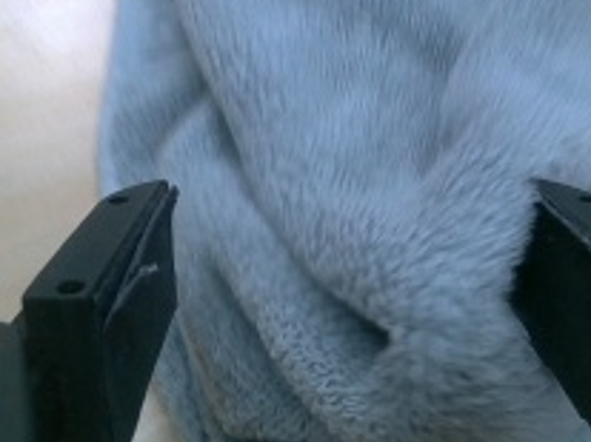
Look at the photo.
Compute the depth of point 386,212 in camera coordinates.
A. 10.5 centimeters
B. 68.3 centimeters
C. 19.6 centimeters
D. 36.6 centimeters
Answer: A.
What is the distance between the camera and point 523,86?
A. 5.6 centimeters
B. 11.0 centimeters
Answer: B.
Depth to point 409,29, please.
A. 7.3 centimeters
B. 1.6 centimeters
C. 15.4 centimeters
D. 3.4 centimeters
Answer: C.
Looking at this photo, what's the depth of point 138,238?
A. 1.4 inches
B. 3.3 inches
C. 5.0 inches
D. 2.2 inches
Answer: B.
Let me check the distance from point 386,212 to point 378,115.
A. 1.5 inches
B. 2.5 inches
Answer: A.
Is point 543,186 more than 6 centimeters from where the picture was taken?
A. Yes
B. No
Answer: A.
